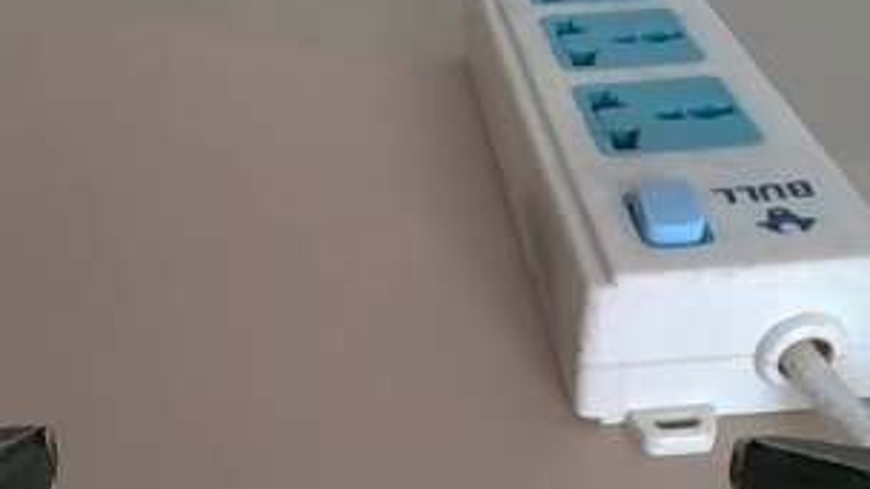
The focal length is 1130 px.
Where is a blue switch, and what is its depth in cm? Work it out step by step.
Location: (668, 210)
Edges: (631, 214), (705, 214)
Size in pixels = 705 - 631 = 74 px
Real size ≈ 1.4 cm
Distance from the camera = focal length · real size / size in pixels = 1130 · 1.4 / 74 = 21.4 cm
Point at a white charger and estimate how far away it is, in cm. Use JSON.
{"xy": [711, 267], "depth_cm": 21.0}
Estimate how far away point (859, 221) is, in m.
0.217
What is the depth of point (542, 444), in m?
0.236
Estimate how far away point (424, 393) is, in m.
0.251
